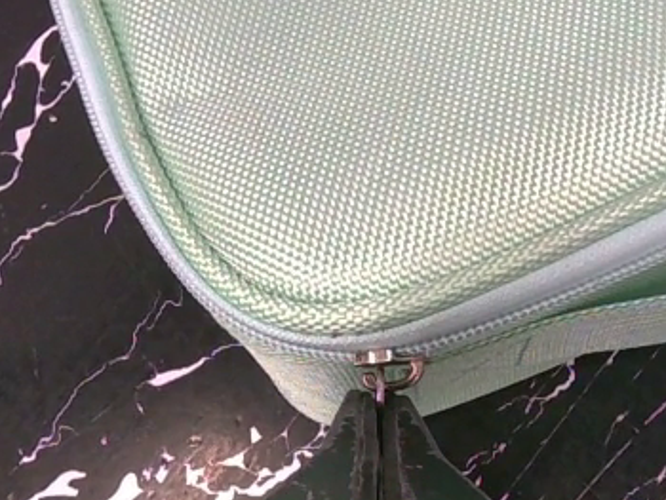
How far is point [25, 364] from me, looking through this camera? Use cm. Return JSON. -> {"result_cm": 23.8}
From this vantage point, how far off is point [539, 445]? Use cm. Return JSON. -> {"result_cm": 20.5}
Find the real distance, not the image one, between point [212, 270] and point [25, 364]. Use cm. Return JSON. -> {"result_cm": 13.0}
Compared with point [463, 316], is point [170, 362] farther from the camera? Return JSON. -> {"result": true}
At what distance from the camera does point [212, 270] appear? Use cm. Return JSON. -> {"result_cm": 13.7}
